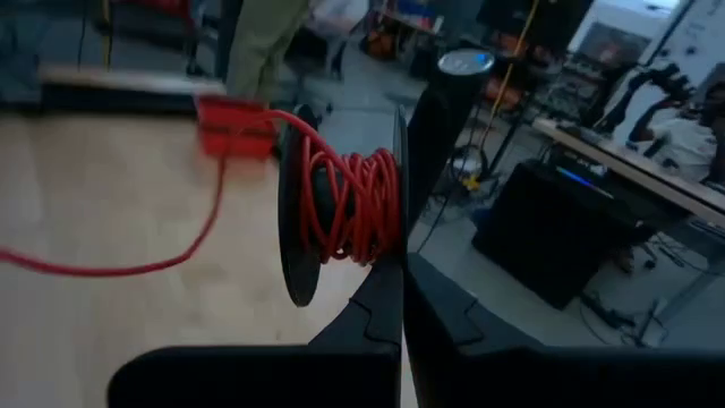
[request] Report the depth value at the dark plastic-looking spool located at (297, 215).
[reply] 11.1 cm or so.
[request] How much larger is the depth of the surface at (578, 145) than that of the surface at (325, 229)?
[reply] Just about 180.0 cm.
[request] Which object has the greater depth, the surface at (304, 226) or the surface at (193, 266)?
[reply] I think the surface at (193, 266).
[request] Check whether the black spool located at (339, 204) lies at a greater depth than the surface at (511, 304). Write 1 for yes and 0 for no.
[reply] 0
[request] Work out how far the black spool located at (339, 204) is from the dark plastic-looking spool located at (297, 215).
[reply] Roughly 1.3 cm.
[request] How far does the surface at (684, 167) lie from the point of view of this shot?
[reply] Roughly 202.8 cm.
[request] Tell me how far into the scene the surface at (51, 294) sits, measured from the camera.
[reply] 28.5 cm from the camera.
